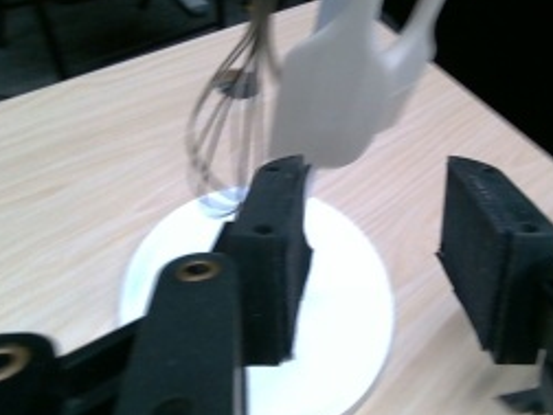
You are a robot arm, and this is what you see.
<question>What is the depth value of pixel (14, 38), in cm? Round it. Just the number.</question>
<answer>142</answer>
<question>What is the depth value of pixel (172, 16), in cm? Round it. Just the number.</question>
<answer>160</answer>
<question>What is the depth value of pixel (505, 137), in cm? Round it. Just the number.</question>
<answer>55</answer>
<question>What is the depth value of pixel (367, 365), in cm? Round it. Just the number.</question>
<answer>36</answer>
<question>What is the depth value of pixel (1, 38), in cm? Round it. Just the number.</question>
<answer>137</answer>
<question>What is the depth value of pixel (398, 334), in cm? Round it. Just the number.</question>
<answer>38</answer>
